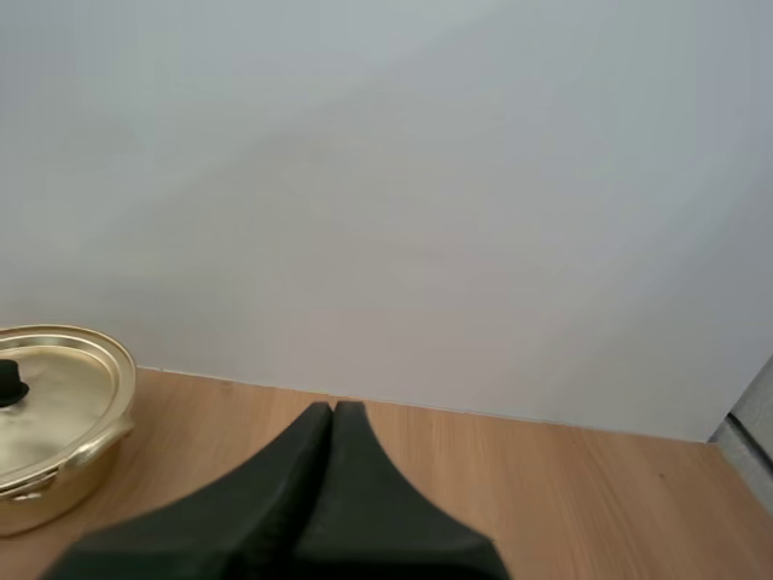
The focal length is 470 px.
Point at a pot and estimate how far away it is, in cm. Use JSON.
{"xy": [56, 422], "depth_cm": 32.6}
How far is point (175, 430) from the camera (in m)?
0.42
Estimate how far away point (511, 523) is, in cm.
39.8
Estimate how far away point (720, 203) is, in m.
0.38
